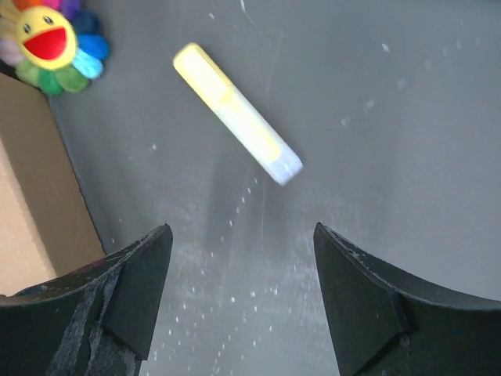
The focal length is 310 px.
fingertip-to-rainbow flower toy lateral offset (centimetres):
left by 12.9
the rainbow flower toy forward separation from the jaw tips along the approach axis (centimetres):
12.8
